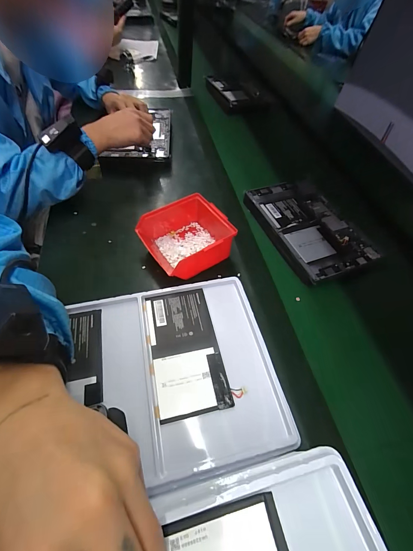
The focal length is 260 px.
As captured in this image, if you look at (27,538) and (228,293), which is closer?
(27,538)

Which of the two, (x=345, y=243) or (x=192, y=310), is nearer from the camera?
(x=192, y=310)

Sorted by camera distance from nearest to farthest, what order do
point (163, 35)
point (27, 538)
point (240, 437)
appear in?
point (27, 538)
point (240, 437)
point (163, 35)

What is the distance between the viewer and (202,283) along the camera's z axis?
0.422m

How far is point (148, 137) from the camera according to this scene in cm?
58.7

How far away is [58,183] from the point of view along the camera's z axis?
493mm

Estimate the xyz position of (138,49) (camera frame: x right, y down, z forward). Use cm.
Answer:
(-31.1, -102.7, 119.7)

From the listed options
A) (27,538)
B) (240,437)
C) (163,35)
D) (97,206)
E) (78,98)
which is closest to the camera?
(27,538)

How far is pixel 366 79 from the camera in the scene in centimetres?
61.6

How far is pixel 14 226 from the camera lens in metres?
0.300

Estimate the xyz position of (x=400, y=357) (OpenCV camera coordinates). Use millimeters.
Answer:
(379, 159, 513)

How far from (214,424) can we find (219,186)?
1.583 ft

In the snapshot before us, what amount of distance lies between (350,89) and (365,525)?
82.6cm

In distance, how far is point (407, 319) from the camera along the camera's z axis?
504mm

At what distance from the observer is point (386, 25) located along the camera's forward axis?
0.559 meters

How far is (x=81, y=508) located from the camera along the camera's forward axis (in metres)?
0.112

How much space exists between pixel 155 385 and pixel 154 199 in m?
0.413

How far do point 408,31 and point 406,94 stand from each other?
0.433 feet

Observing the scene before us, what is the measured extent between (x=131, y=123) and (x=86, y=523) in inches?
23.40

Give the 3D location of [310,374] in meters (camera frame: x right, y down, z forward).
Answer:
(0.143, 0.137, 0.363)

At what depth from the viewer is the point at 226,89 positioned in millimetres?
926

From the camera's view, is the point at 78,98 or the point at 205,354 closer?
the point at 205,354

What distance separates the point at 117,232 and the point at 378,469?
0.524 m
